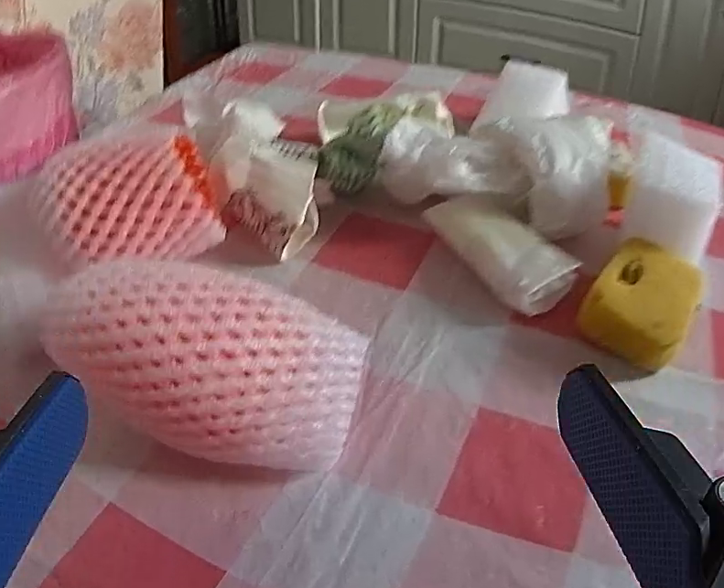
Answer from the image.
<question>Check whether the distance from the camera to the spot at [39, 212] exceeds 12 cm. Return a boolean.</question>
<answer>True</answer>
<question>Quick one: depth of the spot at [329, 355]?</question>
<answer>Roughly 21.1 cm.</answer>
<question>what is distance of the spot at [367, 528] to the camera</question>
<answer>Roughly 20.1 cm.</answer>
<question>Which one's further back, the spot at [570, 58] or the spot at [510, 187]?</question>
<answer>The spot at [570, 58].</answer>
<question>At what distance from the camera does the spot at [599, 194] appear?</question>
<answer>Roughly 30.1 cm.</answer>
<question>Give me the depth of the spot at [221, 16].</question>
<answer>Roughly 219.7 cm.</answer>
<question>If you stretched a string from the spot at [39, 212] straight to the spot at [367, 528], how long would it be?</question>
<answer>Roughly 21.9 cm.</answer>
